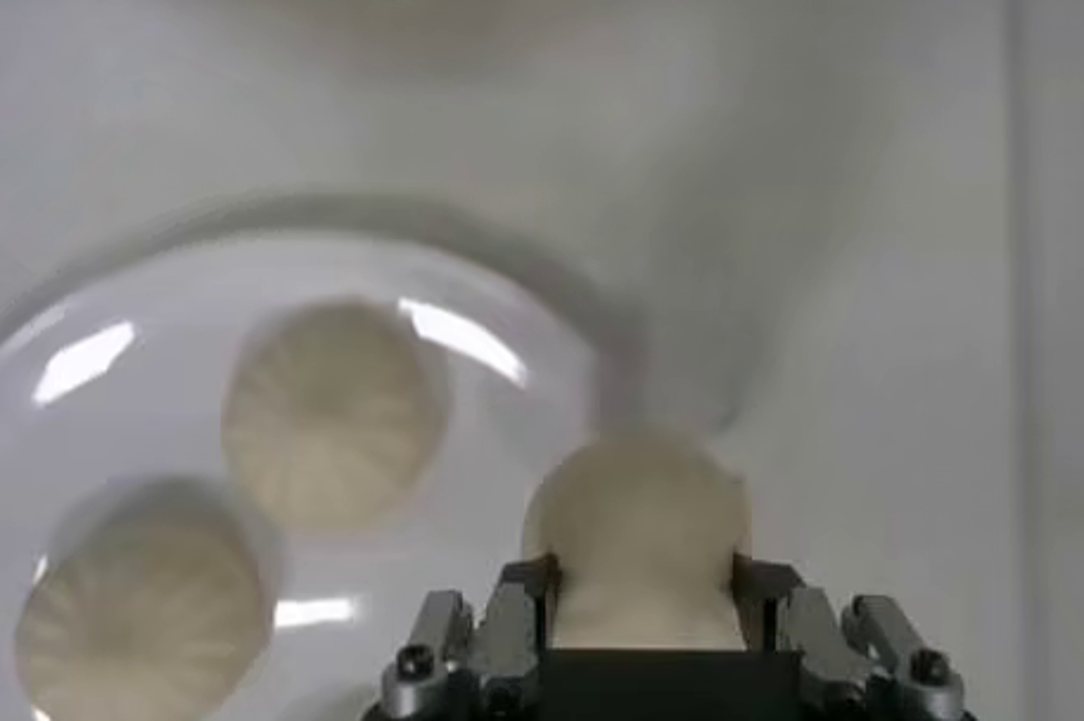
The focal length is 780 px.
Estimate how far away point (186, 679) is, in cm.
34.3
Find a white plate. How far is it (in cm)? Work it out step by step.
Location: (81, 411)
Endpoints: (0, 344), (333, 701)
Apparent size = sqrt((333 - 0)**2 + (701 - 344)**2) = 488 px
Real size ~ 22.2 cm
Depth = focal length * real size / apparent size = 780 * 22.2 / 488 = 35.5 cm
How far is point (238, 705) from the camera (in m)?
0.352
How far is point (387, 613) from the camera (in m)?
0.368
